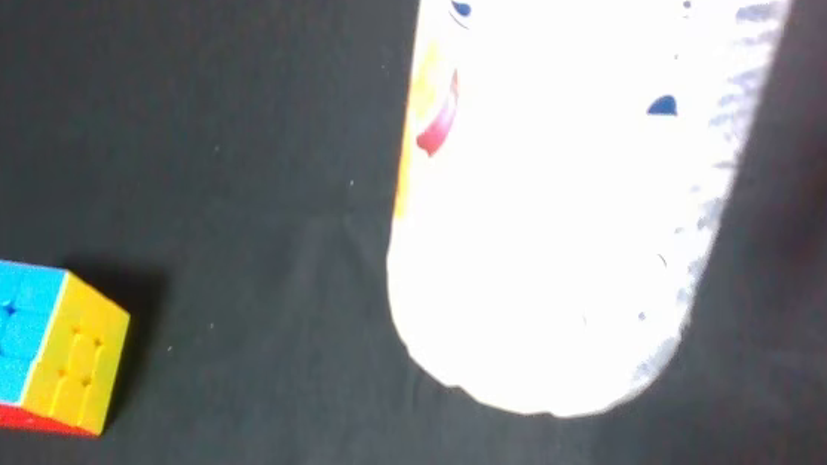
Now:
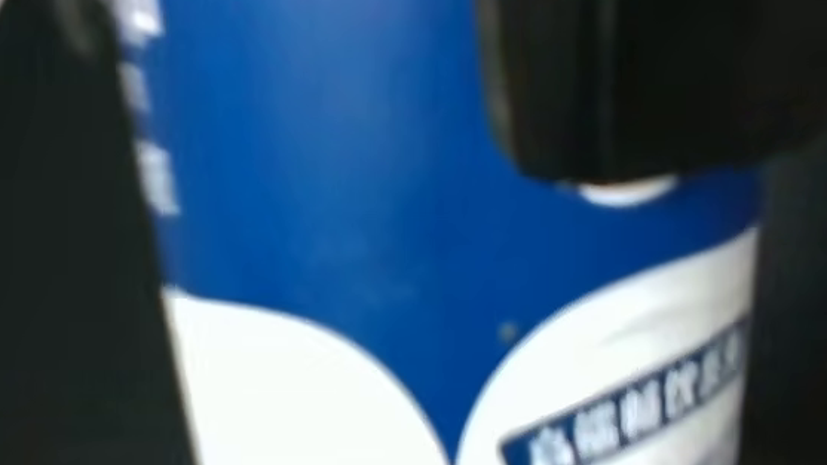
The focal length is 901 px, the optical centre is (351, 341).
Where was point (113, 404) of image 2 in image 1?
[197, 171]
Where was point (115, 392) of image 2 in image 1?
[199, 161]
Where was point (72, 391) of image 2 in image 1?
[158, 155]
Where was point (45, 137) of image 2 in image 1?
out of view
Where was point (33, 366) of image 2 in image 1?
[123, 129]
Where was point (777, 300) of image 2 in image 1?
out of view
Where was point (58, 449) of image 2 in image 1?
[141, 205]
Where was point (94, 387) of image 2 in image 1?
[180, 153]
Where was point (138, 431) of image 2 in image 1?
[218, 197]
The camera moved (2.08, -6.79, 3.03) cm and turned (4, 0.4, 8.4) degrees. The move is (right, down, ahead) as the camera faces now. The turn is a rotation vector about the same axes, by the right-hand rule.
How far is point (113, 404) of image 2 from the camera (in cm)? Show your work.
In image 1: (197, 171)
Lens distortion: small
Without the rotation = (197, 171) rotated by (-4, -0.4, -8.4) degrees = (174, 259)
Parallax in y = 259 - 404 = -145 px
Pixels from centre = 259 - 341 = -82 px
Depth = (focal length * move down - pixels from centre * move ahead) / parallax = (901 * (-6.79) - (-82) * 3.03) / (-145) = (-6117.79 - (-248.46)) / (-145) = -5869.33 / (-145) = 40.5 cm
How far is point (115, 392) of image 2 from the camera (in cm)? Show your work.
In image 1: (199, 161)
Lens distortion: small
Without the rotation = (199, 161) rotated by (-4, -0.4, -8.4) degrees = (174, 249)
Parallax in y = 249 - 392 = -143 px
Pixels from centre = 249 - 341 = -92 px
Depth = (focal length * move down - pixels from centre * move ahead) / parallax = (901 * (-6.79) - (-92) * 3.03) / (-143) = (-6117.79 - (-278.76)) / (-143) = -5839.03 / (-143) = 40.8 cm
